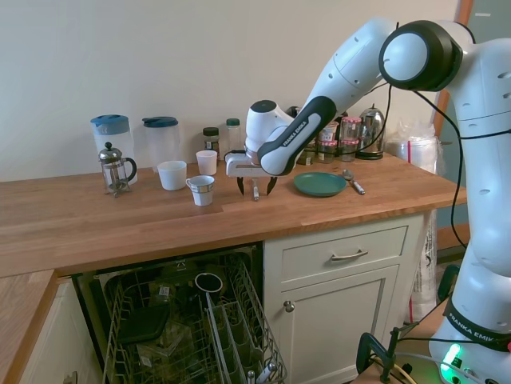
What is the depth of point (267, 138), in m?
0.871
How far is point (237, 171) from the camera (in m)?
0.993
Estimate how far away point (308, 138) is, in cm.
72.2
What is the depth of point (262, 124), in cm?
83.7
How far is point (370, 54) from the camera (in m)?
0.595
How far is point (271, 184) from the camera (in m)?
1.053
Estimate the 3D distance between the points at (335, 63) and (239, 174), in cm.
45.8
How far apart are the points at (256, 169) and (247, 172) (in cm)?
3.0
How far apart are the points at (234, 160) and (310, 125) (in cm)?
32.0
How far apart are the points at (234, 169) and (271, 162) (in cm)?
22.3
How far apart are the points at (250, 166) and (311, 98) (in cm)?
34.8
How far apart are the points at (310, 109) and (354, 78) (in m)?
0.106
